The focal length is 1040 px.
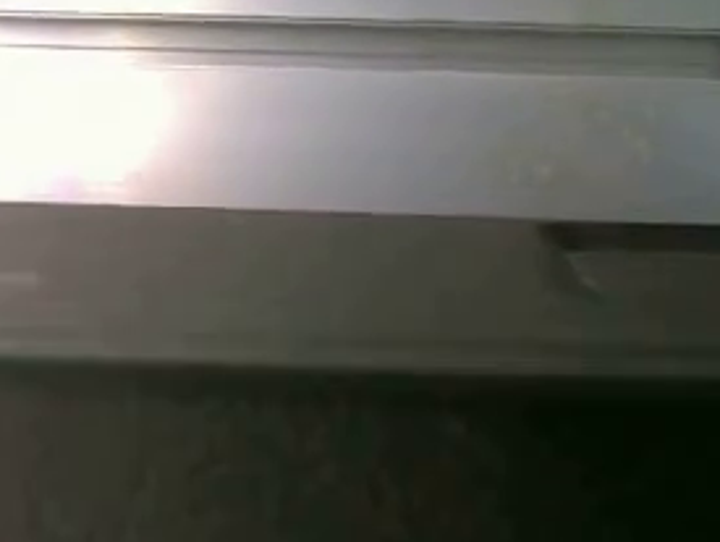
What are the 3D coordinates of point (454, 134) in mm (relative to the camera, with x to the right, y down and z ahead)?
(20, -28, 214)

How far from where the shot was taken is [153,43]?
22.5 cm

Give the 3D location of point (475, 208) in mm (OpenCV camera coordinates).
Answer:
(24, -13, 213)

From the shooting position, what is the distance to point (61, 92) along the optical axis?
225 mm

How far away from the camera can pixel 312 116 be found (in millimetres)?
218

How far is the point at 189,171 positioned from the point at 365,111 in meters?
0.038

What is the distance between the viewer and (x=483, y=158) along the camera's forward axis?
21.4 centimetres

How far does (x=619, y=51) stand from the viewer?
20.8 centimetres

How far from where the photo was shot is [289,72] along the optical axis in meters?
0.219

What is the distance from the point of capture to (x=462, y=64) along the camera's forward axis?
8.42 inches

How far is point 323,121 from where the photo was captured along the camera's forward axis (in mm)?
218

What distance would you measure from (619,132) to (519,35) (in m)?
0.029

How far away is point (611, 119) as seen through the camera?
209mm

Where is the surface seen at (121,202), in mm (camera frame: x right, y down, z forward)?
(-48, -14, 224)
